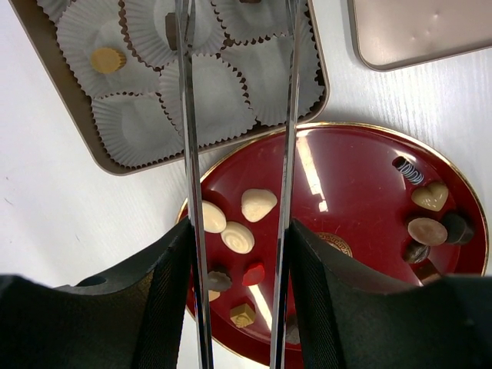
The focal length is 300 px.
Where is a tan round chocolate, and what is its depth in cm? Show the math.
Position in the image: (426, 231)
Endpoints: (407, 225), (446, 238)
Size in the image = sqrt((446 - 407)^2 + (238 - 225)^2) = 41 px
Physical size ≈ 3.7 cm
Depth = focal length * physical size / size in the image = 300 * 3.7 / 41 = 27.1 cm
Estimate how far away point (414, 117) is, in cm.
25.4
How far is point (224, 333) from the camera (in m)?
0.356
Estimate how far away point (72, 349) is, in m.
0.046
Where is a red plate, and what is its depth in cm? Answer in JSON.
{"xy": [350, 194], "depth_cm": 28.4}
